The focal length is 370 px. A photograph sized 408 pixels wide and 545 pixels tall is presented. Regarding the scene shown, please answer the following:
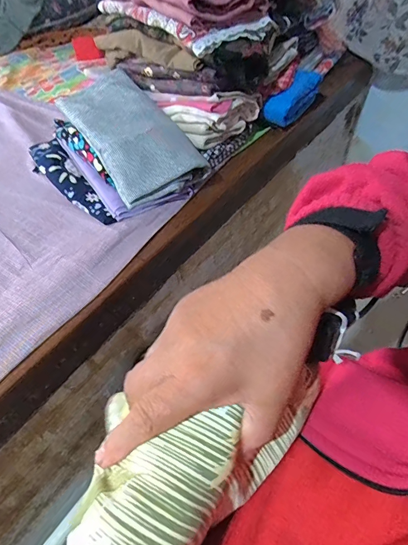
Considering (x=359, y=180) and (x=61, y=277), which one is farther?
(x=61, y=277)

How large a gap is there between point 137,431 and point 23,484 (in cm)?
56.2

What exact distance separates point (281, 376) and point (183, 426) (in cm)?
6.6

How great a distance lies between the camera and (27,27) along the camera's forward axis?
136.2 cm

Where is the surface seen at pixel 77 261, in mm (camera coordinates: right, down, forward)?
(-186, -16, 536)

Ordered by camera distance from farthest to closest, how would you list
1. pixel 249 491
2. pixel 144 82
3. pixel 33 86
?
pixel 33 86 → pixel 144 82 → pixel 249 491

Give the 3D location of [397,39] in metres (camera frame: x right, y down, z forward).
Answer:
(0.613, -0.738, 1.184)

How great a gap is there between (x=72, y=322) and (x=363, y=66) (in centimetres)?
119.8

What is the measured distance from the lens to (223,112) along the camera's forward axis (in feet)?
2.199

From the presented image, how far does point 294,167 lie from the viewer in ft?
3.440

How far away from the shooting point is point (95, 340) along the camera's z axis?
0.560 meters

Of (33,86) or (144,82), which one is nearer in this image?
(144,82)

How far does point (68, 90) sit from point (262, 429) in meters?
1.092

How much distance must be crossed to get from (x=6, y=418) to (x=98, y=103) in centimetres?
55.0

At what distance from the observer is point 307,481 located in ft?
0.802

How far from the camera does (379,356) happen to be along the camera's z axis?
13.12 inches

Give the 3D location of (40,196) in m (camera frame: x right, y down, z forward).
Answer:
(-0.296, -0.137, 0.662)

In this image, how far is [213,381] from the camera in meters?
0.207

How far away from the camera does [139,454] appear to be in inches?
8.47

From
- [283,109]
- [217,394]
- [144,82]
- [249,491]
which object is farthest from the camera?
[283,109]

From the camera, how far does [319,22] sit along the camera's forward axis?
38.79 inches

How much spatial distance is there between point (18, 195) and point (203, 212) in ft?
1.125

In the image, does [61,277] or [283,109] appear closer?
[61,277]
